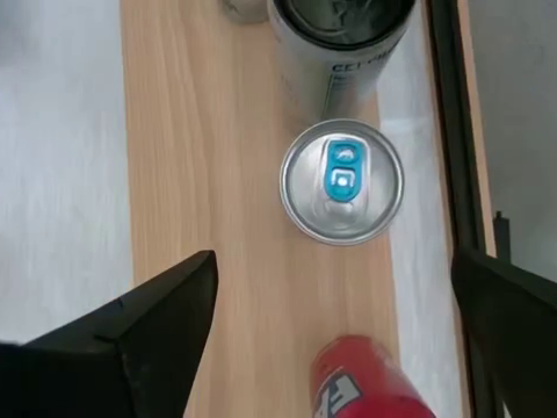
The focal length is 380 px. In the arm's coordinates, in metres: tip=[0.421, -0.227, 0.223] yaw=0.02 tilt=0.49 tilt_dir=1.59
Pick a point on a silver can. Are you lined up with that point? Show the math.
Silver can: at (341, 184)
Going straight down, the gripper lands at: (313, 263)
Gap right in the image ~ 0.007 m
Gap up in the image ~ 0.035 m
Image right, in the arm's axes = (cos(yaw), sin(yaw)) = (cos(0.02), sin(0.02)) = (1.000, 0.020)
Image up, in the arm's axes = (-sin(yaw), cos(yaw)) = (-0.020, 1.000)
Move = gap right * image right + gap up * image up = 0.007 * (1.000, 0.020) + 0.035 * (-0.020, 1.000) = (0.006, 0.035) m
Target = tip + move = (0.421, -0.227) + (0.006, 0.035) = (0.427, -0.192) m
Length of the move = sqrt(0.006**2 + 0.035**2) = 0.036 m
Lined up (within 0.02 m)? 0.036 >= 0.02, so no
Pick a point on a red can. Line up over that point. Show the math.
Red can: at (362, 388)
Going straight down, the gripper lands at: (313, 263)
Gap right in the image ~ 0.022 m
Gap up in the image ~ -0.060 m
Image right, in the arm's axes = (cos(yaw), sin(yaw)) = (cos(0.02), sin(0.02)) = (1.000, 0.020)
Image up, in the arm's axes = (-sin(yaw), cos(yaw)) = (-0.020, 1.000)
Move = gap right * image right + gap up * image up = 0.022 * (1.000, 0.020) + (-0.060) * (-0.020, 1.000) = (0.023, -0.060) m
Target = tip + move = (0.421, -0.227) + (0.023, -0.060) = (0.444, -0.287) m
Length of the move = sqrt(0.023**2 + (-0.060)**2) = 0.064 m
Lined up already (within 0.02 m)? 0.064 >= 0.02, so no
